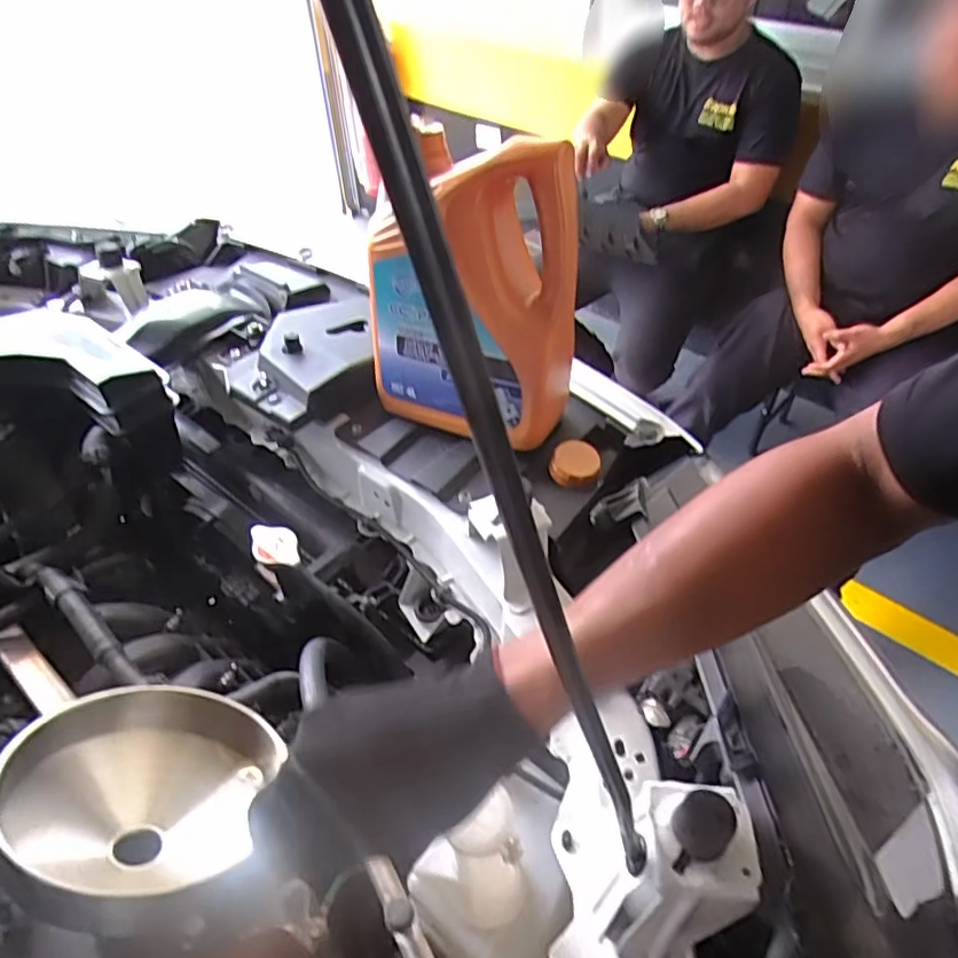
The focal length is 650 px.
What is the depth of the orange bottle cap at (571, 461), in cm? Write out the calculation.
Opposite edges: (548, 464), (601, 464)
Real size ≈ 5.6 cm
Size in the image = 601 − 548 = 53 px
Distance = focal length × real size / size in the image = 650 × 5.6 / 53 = 68.7 cm
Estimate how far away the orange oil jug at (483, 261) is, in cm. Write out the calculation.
Opposite edges: (529, 137), (517, 451)
Real size ≈ 31.4 cm
Size in the image = √((529 − 517)² + (451 − 137)²) = 314 px
Distance = focal length × real size / size in the image = 650 × 31.4 / 314 = 65.0 cm
